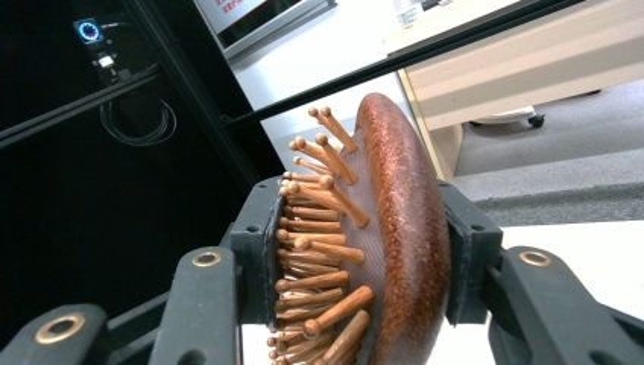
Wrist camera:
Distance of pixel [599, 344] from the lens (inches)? Estimated at 2.1 inches.
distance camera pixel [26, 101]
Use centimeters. Depth: 104.8 centimeters.
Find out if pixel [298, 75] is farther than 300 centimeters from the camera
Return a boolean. False
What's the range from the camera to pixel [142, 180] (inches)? Roughly 50.7 inches from the viewpoint.
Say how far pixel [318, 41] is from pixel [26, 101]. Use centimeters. About 100.6 centimeters.
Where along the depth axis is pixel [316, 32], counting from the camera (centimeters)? Roughly 127.6 centimeters from the viewpoint.
